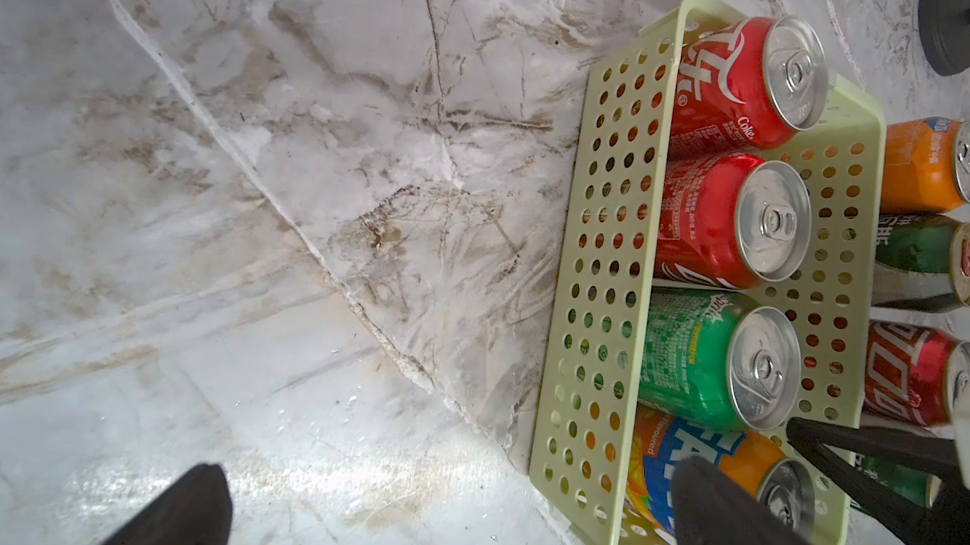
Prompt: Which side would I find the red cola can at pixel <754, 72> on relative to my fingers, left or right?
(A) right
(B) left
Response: A

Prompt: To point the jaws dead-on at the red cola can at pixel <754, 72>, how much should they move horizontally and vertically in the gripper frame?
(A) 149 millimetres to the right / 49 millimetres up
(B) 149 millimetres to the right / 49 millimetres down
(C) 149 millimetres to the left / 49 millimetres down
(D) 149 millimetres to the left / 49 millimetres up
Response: A

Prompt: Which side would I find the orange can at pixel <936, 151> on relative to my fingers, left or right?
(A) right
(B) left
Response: A

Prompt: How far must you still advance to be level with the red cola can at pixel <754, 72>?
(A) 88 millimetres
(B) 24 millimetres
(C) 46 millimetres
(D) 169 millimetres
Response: D

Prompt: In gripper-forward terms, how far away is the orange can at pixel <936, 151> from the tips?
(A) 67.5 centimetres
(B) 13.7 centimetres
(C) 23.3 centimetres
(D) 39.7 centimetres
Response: C

